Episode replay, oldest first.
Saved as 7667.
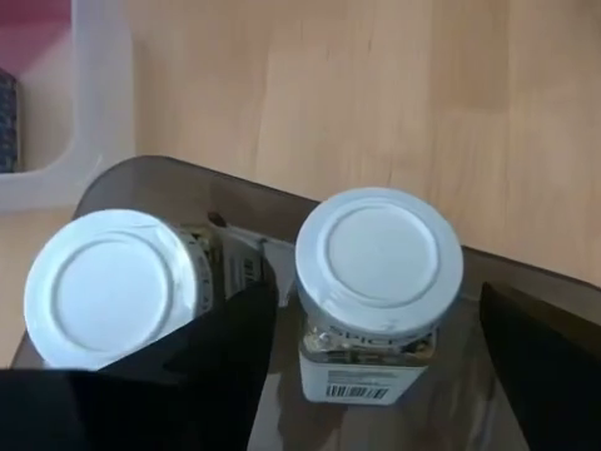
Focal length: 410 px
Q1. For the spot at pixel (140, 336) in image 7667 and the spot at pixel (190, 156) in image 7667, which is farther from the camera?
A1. the spot at pixel (190, 156) in image 7667

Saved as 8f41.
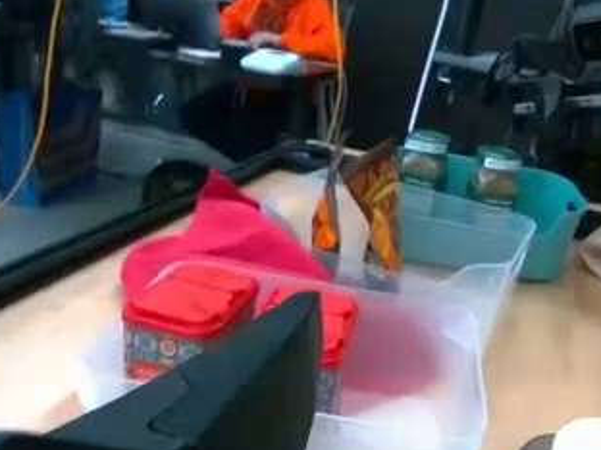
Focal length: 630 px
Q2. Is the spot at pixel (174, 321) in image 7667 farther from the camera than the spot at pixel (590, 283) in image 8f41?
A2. no

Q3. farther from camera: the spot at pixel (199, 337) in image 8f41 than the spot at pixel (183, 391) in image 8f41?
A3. yes

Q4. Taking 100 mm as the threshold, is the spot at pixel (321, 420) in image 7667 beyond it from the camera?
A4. yes

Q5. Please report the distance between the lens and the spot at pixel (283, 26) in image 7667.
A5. approximately 247 mm

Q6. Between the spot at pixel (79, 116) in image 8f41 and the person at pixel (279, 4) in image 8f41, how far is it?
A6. approximately 1172 mm

